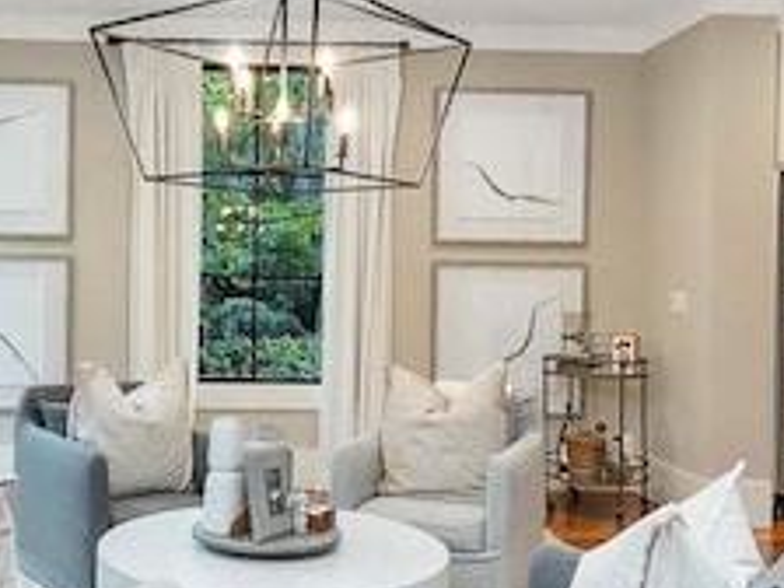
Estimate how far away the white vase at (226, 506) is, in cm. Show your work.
Edges: (229, 468), (225, 537)
Real size ≈ 18.9 cm
Size in pixels = √((229 − 225)² + (537 − 468)²) = 69 px
Focal length ≈ 1140 px
Distance from the camera = focal length × real size / size in pixels = 1140 × 18.9 / 69 = 312.3 cm
